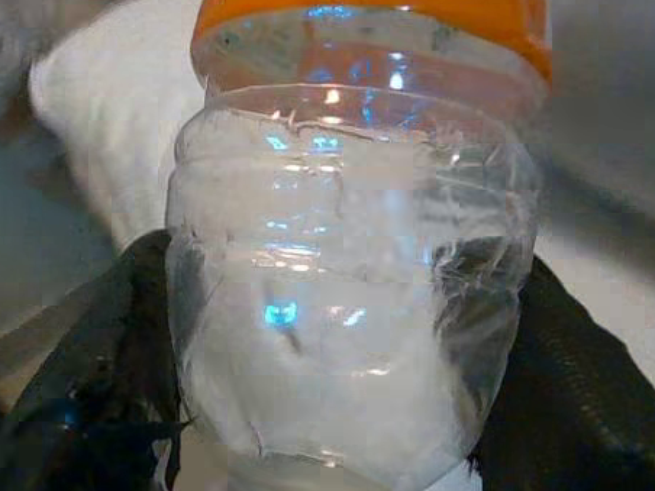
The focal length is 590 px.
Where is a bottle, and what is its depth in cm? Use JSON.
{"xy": [371, 383], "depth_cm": 6.6}
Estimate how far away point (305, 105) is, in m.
0.069
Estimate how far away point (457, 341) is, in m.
0.066
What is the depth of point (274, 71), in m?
0.075
